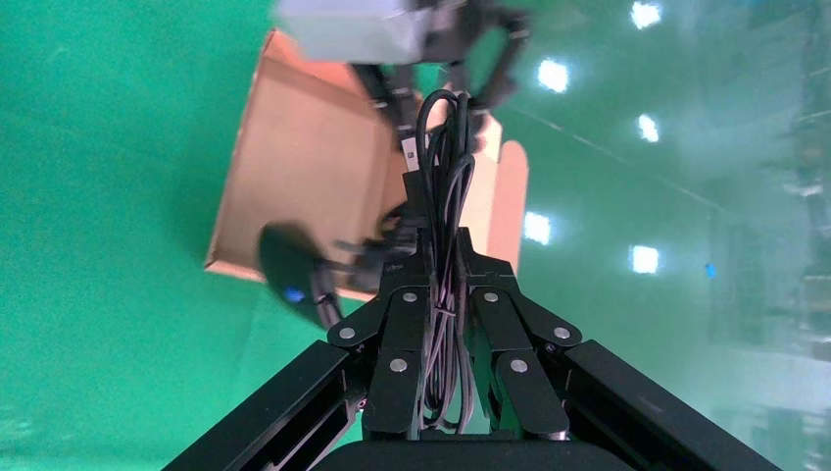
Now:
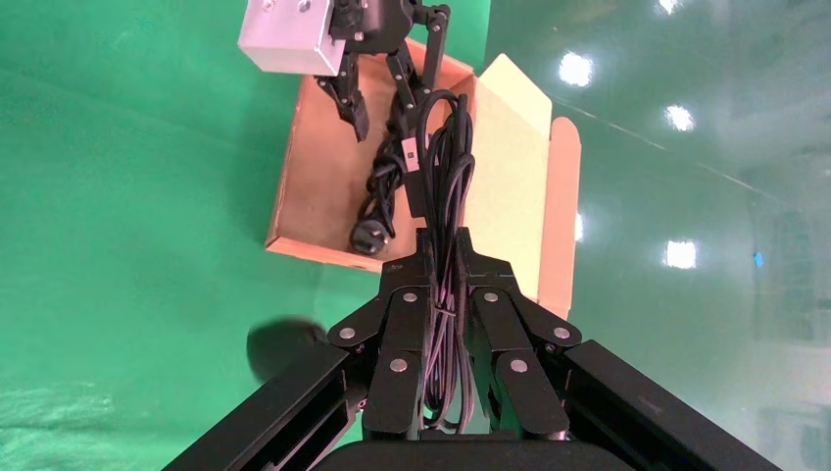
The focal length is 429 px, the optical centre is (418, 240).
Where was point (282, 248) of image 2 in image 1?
[222, 269]
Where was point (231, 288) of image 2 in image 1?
[167, 309]
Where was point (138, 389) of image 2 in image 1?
[65, 412]
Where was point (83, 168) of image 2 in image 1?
[8, 189]
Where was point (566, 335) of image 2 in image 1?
on the gripper
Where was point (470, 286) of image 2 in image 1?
on the gripper
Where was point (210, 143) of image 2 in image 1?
[147, 163]
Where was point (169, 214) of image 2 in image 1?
[101, 235]
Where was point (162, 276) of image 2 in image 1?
[93, 298]
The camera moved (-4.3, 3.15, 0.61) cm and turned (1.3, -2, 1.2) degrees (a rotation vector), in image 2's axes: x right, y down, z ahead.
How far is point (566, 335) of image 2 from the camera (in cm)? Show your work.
Match in image 1: it moves with the camera, so can't triangulate
Depth by eye ≈ 10.1 cm
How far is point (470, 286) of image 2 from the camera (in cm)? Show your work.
Match in image 1: it moves with the camera, so can't triangulate
Depth by eye ≈ 12.1 cm
